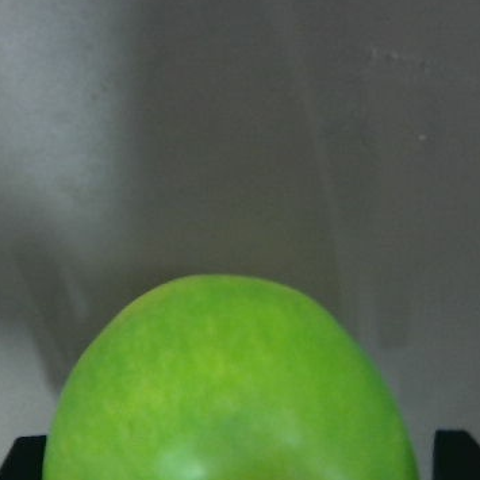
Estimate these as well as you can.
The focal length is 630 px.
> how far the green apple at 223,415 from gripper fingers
That's about 1.9 inches.
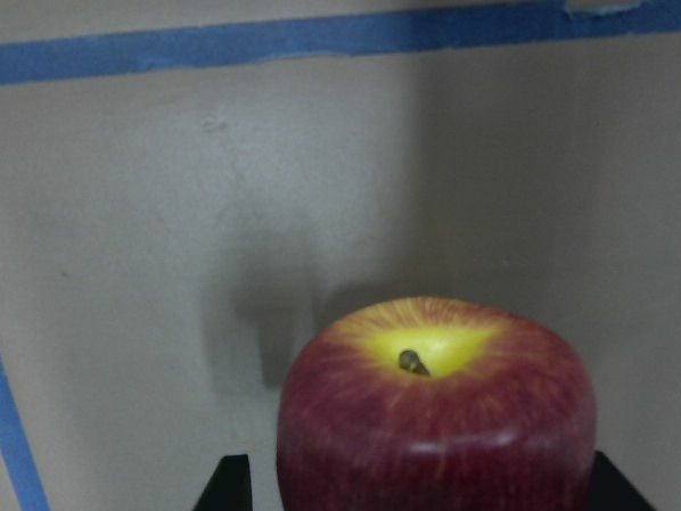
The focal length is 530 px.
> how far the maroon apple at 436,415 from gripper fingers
That's about 2.5 inches.
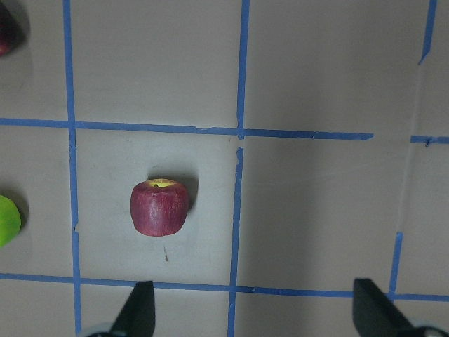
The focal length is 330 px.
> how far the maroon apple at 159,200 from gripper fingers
That's about 10.3 inches.
